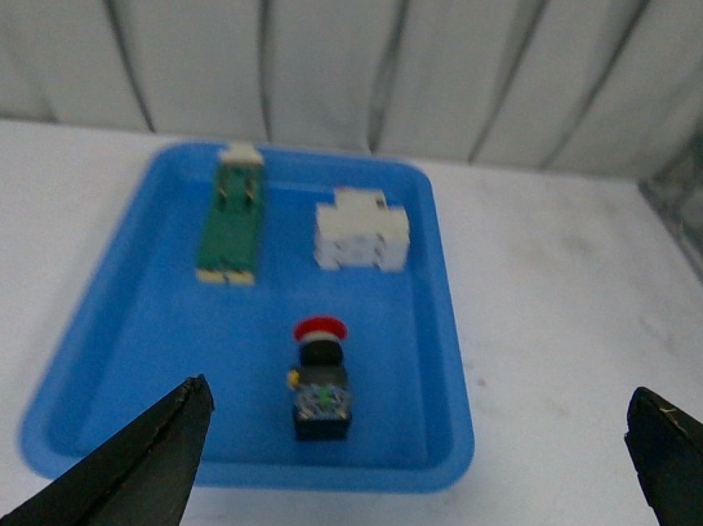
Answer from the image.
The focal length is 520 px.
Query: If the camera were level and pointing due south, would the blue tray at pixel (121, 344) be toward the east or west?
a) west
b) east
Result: b
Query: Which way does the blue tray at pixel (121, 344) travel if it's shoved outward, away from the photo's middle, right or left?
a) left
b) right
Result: a
